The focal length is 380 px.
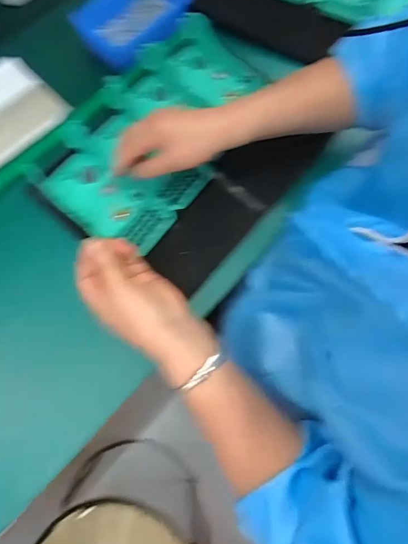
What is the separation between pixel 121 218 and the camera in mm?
451

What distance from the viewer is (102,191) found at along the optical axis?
1.499 ft

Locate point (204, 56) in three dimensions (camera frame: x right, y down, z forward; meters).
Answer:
(-0.003, -0.315, 0.504)

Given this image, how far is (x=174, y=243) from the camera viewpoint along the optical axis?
45.2 cm

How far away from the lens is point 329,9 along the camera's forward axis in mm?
540

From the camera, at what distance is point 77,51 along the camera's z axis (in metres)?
0.559

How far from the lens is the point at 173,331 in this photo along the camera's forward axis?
1.134ft

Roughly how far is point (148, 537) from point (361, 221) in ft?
1.862

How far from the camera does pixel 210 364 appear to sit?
35.1 cm

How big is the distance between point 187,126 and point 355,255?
20.8cm

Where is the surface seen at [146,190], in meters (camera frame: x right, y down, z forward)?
(-0.077, -0.109, 0.461)

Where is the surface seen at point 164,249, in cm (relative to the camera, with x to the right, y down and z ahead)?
(-5.2, -3.5, 44.9)

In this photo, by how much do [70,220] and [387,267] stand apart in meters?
0.329

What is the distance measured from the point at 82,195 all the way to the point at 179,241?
133mm

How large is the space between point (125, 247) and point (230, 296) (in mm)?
150

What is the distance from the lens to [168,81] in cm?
49.4

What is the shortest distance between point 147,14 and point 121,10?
42 millimetres

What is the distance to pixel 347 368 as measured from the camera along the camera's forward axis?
0.915 ft
